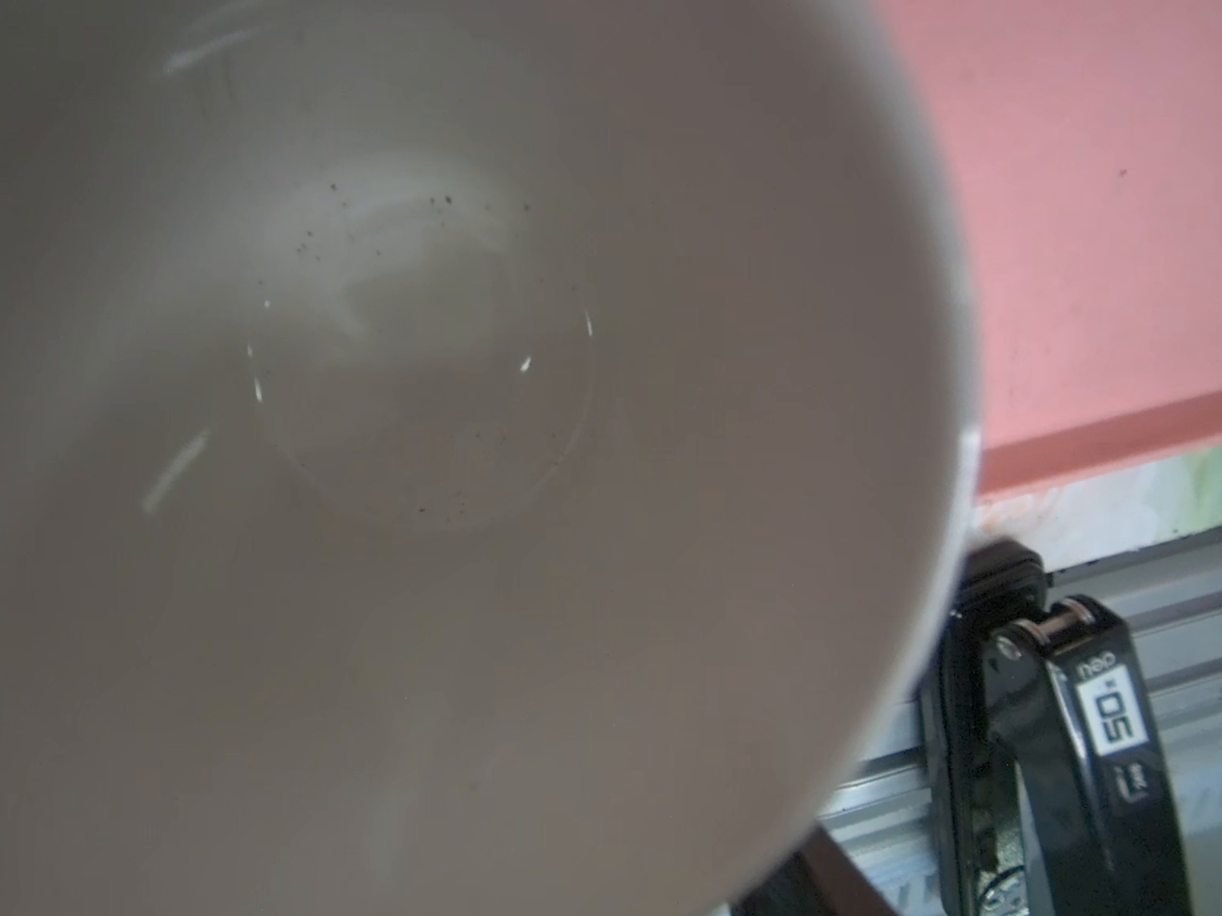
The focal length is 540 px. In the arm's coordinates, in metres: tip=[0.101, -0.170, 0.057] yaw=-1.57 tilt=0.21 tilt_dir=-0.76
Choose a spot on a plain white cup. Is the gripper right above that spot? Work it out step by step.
Plain white cup: pixel (312, 702)
Where the gripper would land: (519, 612)
Error right in the picture ≈ -0.035 m
Error up in the picture ≈ 0.021 m (measured parallel to the ground, though from here the point appears below the landing spot)
Picture right, in the arm's axes = (cos(yaw), sin(yaw)) = (cos(-1.57), sin(-1.57)) = (0.001, -1.000)
Picture up, in the arm's axes = (-sin(yaw), cos(yaw)) = (1.000, 0.001)
Move = error right × picture right + error up × picture up = -0.035 × (0.001, -1.000) + 0.021 × (1.000, 0.001) = (0.021, 0.035) m
New position = tip + move = (0.101, -0.170) + (0.021, 0.035) = (0.122, -0.135) m
Distance to move = √(0.021² + 0.035²) = 0.041 m
Lined up (within 0.02 m)? 0.041 ≥ 0.02, so no
